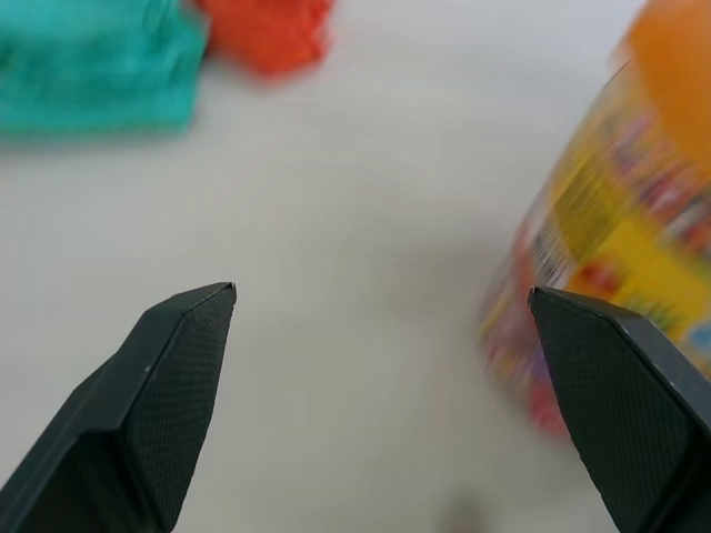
[request] I want to know how far pixel column 632, row 456 is from the camera. No need to be exact.
[reply] about 66 millimetres
[request] Pixel column 598, row 419 closer than 40 millimetres to the lens?
[reply] no
[request] What distance separates pixel column 161, row 492 from the camera? No need to be exact.
[reply] about 64 millimetres
[request] Give me the range from the camera to pixel column 608, row 329. No need to be exact.
[reply] about 73 millimetres
